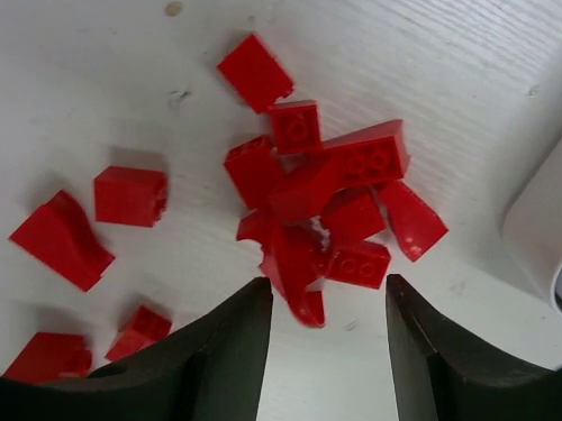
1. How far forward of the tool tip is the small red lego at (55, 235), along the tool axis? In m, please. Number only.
0.017
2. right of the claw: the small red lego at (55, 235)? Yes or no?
No
